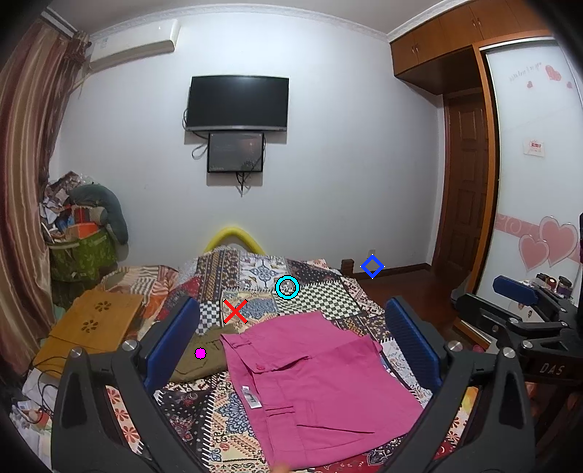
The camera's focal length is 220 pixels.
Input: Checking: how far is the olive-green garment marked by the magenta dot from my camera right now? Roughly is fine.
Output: 0.4 metres
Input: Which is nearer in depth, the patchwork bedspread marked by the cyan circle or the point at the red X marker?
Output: The point at the red X marker
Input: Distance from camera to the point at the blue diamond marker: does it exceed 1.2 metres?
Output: Yes
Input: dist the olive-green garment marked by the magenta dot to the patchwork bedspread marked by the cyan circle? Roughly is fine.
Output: 0.4 metres
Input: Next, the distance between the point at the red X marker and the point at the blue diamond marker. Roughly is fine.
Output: 1.7 metres
